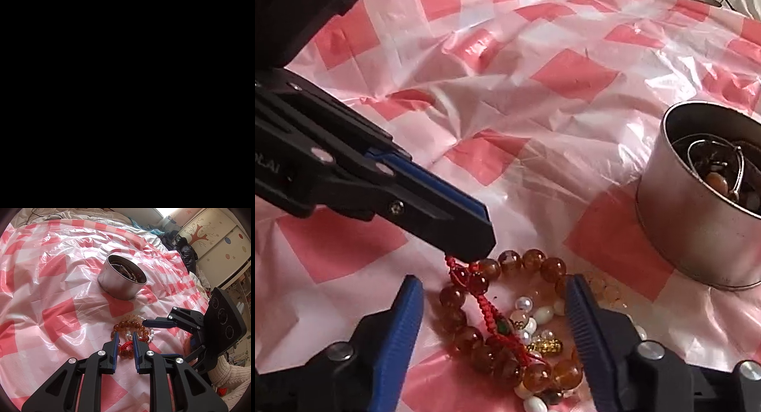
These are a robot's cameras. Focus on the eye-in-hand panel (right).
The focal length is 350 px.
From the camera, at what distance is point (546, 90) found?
255 mm

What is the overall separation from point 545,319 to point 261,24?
0.169m

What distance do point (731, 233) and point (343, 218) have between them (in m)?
0.190

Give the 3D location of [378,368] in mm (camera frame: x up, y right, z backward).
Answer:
(-38, -30, -72)

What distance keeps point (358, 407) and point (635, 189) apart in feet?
0.577

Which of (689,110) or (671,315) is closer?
(671,315)

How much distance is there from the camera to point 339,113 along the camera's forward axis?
14.7 centimetres

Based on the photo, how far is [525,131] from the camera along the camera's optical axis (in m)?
0.241

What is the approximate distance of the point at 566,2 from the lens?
406mm

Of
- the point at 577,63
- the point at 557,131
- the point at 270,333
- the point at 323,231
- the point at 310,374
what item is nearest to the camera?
the point at 310,374

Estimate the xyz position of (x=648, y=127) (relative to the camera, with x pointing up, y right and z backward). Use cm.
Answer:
(5.4, 9.9, -22.9)

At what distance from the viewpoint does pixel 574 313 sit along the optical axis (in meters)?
0.108

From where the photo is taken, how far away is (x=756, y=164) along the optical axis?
180mm

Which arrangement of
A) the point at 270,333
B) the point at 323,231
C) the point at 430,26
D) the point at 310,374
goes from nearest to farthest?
1. the point at 310,374
2. the point at 270,333
3. the point at 323,231
4. the point at 430,26

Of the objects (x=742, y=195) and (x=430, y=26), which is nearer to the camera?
(x=742, y=195)

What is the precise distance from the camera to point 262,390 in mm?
61

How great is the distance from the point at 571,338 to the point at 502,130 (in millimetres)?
155

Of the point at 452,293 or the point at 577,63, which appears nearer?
the point at 452,293

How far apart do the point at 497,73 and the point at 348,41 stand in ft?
0.454

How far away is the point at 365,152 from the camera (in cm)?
13.9

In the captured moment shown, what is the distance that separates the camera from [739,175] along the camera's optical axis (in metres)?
0.152

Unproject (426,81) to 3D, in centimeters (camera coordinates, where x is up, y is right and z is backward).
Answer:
(11.3, -7.4, -30.3)

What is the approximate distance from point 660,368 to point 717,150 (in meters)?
0.160
